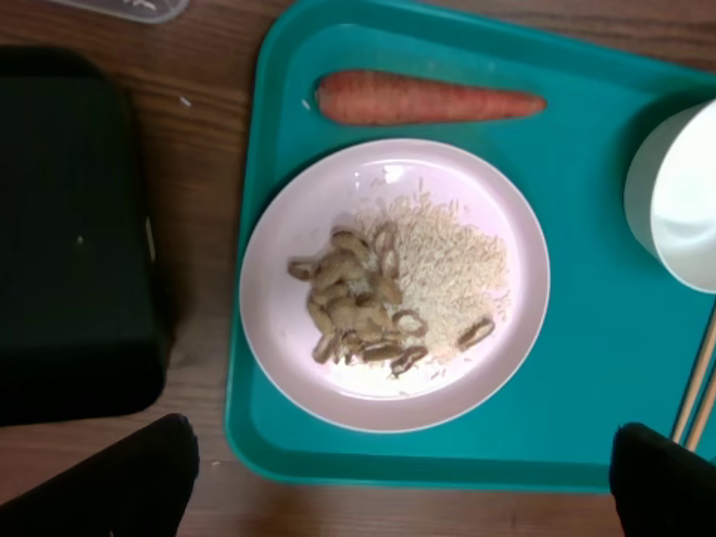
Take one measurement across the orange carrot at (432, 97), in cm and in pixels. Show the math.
True size ≈ 12.5 cm
Edges: (316, 97), (540, 97)
Size in the image = 540 − 316 = 224 px
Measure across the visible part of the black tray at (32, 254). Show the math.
True size ≈ 19.6 cm
Edges: (47, 49), (47, 421)
Size in the image = 421 − 49 = 372 px
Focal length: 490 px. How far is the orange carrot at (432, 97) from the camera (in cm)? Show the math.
Depth = focal length × true size ÷ size in the image = 490 × 12.5 ÷ 224 = 27.3 cm
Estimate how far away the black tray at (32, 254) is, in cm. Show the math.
Depth = focal length × true size ÷ size in the image = 490 × 19.6 ÷ 372 = 25.8 cm
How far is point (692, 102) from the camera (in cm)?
30.1
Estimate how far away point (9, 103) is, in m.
0.244
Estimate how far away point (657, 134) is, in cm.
29.1
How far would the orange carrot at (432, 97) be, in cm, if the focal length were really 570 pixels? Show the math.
Depth = focal length × true size ÷ size in the image = 570 × 12.5 ÷ 224 = 31.8 cm
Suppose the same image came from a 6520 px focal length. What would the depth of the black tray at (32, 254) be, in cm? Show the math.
Depth = focal length × true size ÷ size in the image = 6520 × 19.6 ÷ 372 = 343.5 cm
